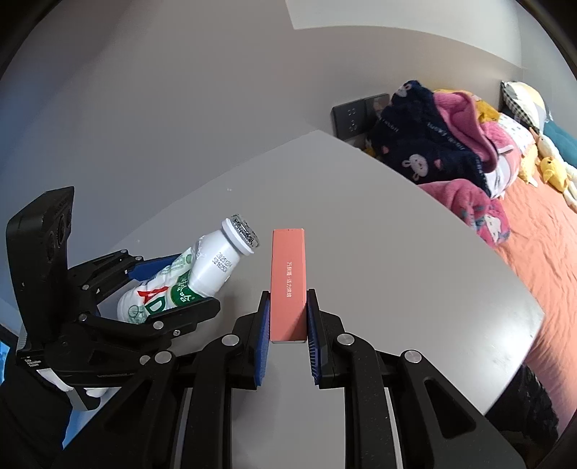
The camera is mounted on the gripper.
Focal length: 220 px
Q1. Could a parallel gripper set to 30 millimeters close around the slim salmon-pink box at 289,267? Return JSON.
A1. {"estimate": true}

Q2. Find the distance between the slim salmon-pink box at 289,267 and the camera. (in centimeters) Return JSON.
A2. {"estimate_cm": 11.9}

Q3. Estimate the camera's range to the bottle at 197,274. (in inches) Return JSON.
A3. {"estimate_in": 5.5}

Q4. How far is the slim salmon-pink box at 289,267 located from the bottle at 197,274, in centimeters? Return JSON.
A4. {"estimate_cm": 6.6}

